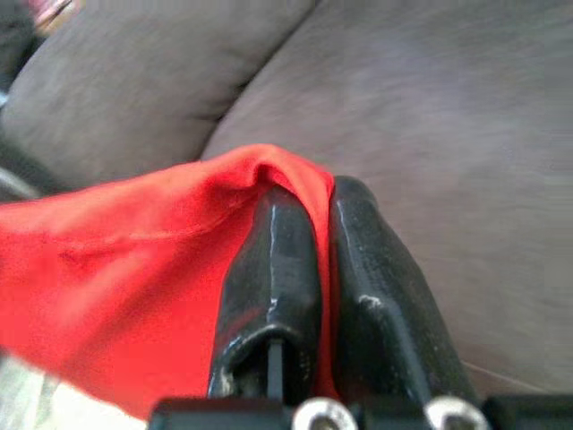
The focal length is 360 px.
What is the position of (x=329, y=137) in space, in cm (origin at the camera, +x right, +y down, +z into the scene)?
(4.6, -7.4, 36.4)

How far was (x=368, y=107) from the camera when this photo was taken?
36.1 cm

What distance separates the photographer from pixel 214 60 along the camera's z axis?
438 millimetres

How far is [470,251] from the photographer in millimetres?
266

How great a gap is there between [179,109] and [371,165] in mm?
233

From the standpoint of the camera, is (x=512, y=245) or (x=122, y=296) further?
(x=512, y=245)

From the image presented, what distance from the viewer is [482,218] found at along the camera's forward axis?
0.27 m

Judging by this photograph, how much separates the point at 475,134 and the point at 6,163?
532 millimetres

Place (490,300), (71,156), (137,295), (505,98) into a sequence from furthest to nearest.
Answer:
(71,156) → (505,98) → (490,300) → (137,295)

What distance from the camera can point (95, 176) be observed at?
0.39m

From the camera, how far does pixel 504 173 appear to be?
277 mm

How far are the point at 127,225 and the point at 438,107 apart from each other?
1.009ft

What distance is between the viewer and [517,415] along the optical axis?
1.99 inches

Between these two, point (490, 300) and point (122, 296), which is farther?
point (490, 300)

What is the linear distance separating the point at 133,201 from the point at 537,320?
0.26 metres

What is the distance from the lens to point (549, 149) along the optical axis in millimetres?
271

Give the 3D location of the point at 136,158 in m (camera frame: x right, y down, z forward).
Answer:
(-0.164, -0.058, 0.397)

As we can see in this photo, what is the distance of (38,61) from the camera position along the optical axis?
0.46m

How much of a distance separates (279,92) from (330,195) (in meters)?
0.39

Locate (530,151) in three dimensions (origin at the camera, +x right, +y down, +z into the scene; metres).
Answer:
(0.190, -0.045, 0.276)

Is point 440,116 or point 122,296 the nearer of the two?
point 122,296

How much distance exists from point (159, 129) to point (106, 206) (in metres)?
0.33

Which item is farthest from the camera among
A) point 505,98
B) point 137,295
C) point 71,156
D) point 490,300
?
point 71,156
